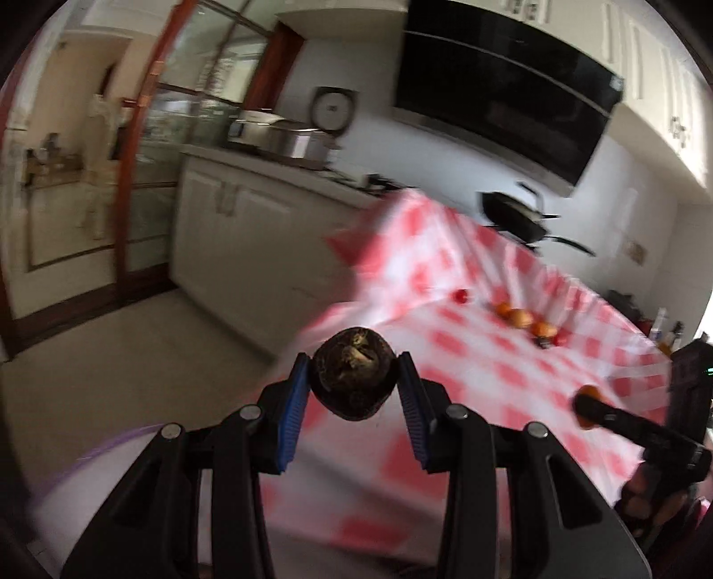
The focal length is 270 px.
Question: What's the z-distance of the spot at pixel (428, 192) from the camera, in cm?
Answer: 117.4 centimeters

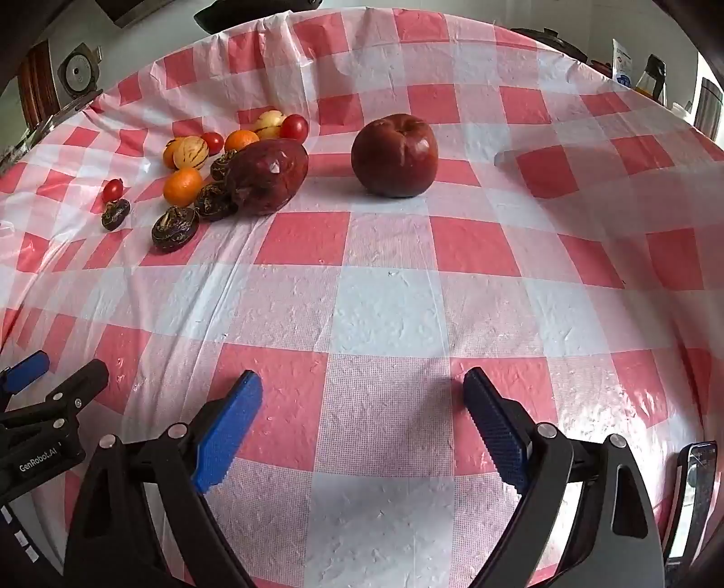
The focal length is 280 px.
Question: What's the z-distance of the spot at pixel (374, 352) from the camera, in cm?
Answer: 12.9 centimeters

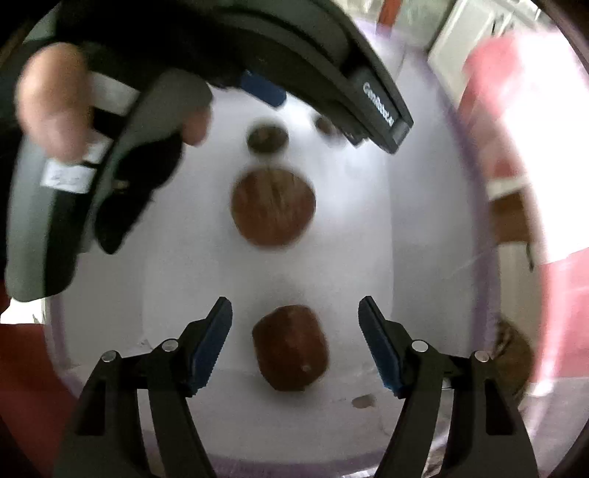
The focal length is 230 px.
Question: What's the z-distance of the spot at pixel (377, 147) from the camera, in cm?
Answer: 23.2 centimeters

